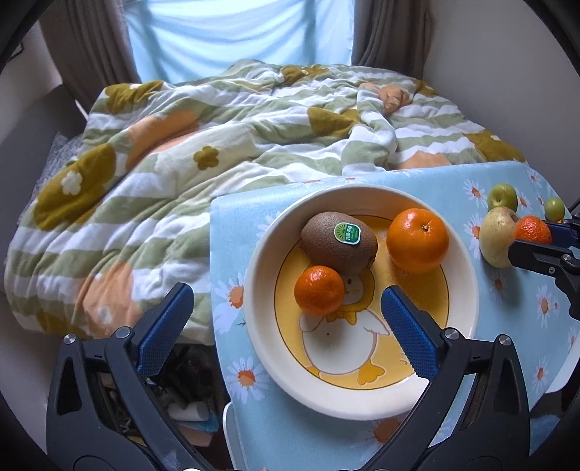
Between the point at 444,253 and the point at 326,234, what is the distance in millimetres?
105

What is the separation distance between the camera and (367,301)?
0.17m

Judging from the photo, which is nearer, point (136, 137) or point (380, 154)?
point (380, 154)

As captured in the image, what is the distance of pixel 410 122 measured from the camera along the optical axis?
0.66 meters

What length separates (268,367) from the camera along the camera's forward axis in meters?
0.12

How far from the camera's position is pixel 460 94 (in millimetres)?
770

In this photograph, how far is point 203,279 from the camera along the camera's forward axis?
36.7 cm

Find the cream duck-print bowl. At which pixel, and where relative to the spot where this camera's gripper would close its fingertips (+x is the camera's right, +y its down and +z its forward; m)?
[467, 275], offset (0.162, 0.013, 0.019)

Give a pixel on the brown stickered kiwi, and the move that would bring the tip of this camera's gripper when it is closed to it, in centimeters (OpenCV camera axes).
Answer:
[339, 242], offset (3.8, -1.9, 3.4)

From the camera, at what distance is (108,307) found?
34.7 cm

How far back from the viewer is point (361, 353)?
14.8cm

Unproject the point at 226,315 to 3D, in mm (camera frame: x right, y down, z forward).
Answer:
(-53, 81, 175)

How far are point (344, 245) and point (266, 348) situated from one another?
0.305ft

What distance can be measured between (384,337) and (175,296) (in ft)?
0.52

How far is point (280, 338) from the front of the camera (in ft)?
0.51

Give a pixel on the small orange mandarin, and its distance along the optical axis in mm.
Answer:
[318,290], 148 mm

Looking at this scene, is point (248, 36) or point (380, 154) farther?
point (248, 36)

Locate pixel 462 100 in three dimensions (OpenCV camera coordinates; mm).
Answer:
(919, -638, 775)

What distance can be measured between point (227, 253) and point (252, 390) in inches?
5.08

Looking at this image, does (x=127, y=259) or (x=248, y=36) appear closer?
(x=127, y=259)
